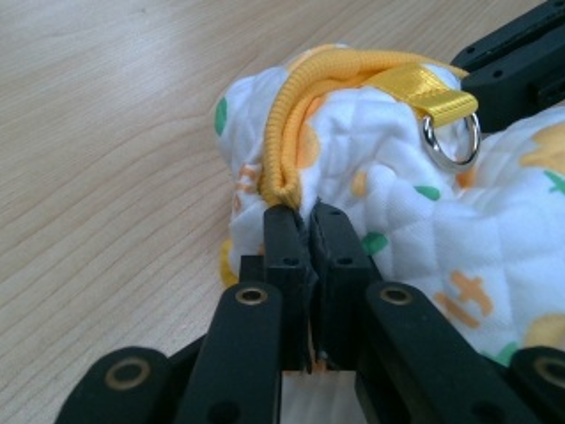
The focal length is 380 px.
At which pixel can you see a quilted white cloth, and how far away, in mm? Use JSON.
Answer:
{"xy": [509, 240], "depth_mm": 78}

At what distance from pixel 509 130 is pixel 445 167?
0.025 meters

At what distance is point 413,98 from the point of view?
0.094 m

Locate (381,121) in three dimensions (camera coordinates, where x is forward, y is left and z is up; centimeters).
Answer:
(9.0, -2.3, 2.1)

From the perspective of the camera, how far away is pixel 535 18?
0.464ft

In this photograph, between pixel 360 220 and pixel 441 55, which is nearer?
pixel 360 220

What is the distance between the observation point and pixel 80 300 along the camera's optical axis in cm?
14.1

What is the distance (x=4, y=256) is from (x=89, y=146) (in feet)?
0.206

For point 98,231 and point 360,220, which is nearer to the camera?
point 360,220

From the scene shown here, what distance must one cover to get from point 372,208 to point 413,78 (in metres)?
0.036

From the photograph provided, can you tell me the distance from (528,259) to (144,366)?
0.240 feet

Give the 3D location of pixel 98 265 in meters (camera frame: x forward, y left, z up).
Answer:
(0.149, 0.074, -0.021)

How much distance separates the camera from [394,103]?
3.68 inches

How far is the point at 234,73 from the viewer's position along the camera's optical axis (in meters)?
0.223

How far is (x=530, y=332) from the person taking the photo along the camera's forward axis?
3.01 inches

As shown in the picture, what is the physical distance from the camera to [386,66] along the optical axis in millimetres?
106

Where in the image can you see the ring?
[456,144]

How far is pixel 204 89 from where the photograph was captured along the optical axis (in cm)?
21.2

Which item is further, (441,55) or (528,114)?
(441,55)
